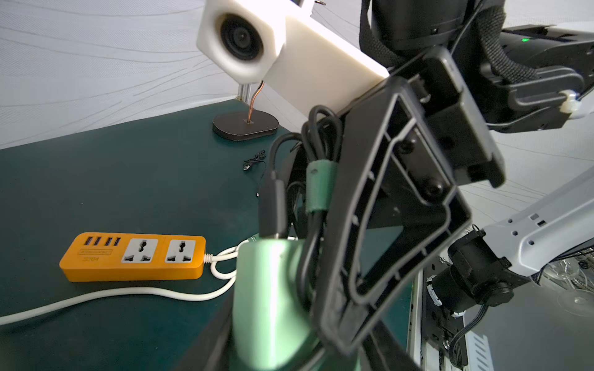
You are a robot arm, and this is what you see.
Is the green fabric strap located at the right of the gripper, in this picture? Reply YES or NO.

YES

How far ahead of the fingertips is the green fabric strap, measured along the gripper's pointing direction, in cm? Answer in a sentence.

I'd say 0.8 centimeters.

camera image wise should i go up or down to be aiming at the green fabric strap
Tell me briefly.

Looks like up.

